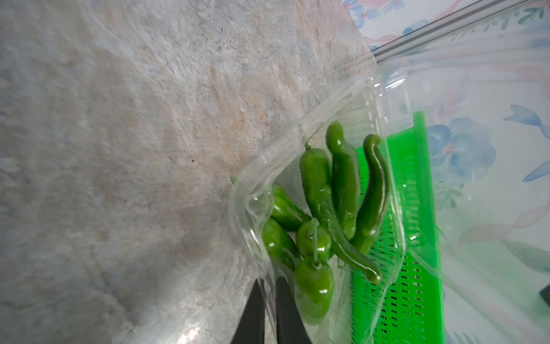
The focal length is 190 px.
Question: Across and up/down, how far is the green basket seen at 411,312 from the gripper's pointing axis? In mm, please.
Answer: 158 millimeters right and 137 millimeters down

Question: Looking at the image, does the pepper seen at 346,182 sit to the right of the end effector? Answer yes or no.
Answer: yes

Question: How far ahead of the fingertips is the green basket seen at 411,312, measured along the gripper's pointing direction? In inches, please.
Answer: 2.5 inches

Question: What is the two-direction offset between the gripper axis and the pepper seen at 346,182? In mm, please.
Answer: 51 millimeters right and 25 millimeters up

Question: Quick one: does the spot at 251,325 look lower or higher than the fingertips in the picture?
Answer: lower

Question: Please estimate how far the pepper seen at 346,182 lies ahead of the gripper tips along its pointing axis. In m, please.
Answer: 0.052 meters

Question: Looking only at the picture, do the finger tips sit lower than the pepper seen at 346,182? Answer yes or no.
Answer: yes

